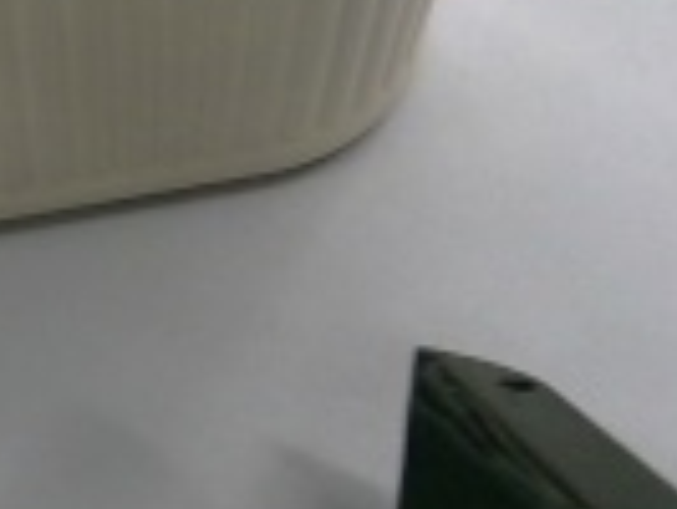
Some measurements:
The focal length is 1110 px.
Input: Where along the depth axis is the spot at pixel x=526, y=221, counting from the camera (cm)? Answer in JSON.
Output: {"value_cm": 14.4}
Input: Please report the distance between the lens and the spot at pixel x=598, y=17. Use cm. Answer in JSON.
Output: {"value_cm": 16.5}
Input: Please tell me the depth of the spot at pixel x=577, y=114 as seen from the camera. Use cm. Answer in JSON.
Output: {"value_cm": 15.5}
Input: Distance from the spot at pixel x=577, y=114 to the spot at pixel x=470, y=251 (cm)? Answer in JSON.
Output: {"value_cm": 2.7}
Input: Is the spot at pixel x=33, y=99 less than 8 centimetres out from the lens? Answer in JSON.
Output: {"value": false}
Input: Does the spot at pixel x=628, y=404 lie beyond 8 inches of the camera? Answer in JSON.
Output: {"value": false}
